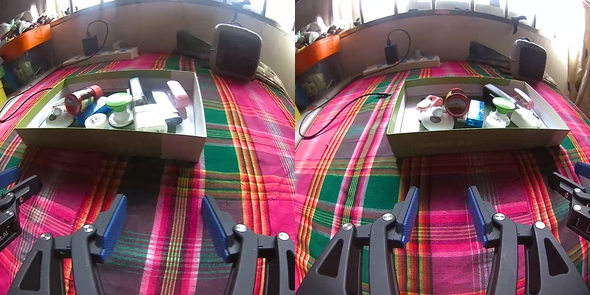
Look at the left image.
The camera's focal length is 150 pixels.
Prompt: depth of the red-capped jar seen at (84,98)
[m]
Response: 0.188 m or so.

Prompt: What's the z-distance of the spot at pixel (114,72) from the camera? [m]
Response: Its depth is about 0.235 m.

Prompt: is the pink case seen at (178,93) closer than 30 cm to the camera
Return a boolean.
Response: true

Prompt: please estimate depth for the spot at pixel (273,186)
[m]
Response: Around 0.118 m.

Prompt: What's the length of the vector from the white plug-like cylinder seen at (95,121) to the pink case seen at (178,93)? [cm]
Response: It comes to 10.8 cm.

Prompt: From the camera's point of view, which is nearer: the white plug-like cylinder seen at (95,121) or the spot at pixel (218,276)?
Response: The spot at pixel (218,276) is closer.

